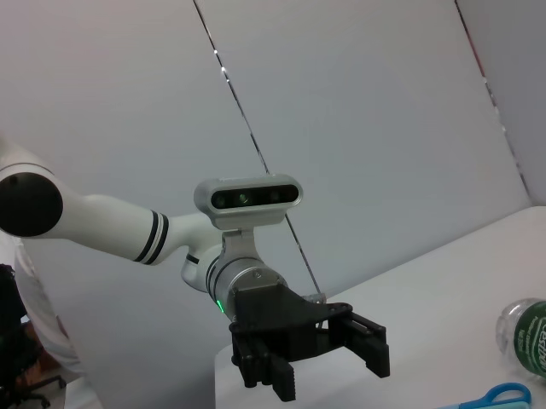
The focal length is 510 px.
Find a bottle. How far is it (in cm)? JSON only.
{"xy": [522, 321], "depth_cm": 40.9}
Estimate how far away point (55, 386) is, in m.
2.828
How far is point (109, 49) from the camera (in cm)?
79.1
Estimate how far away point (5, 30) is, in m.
0.767
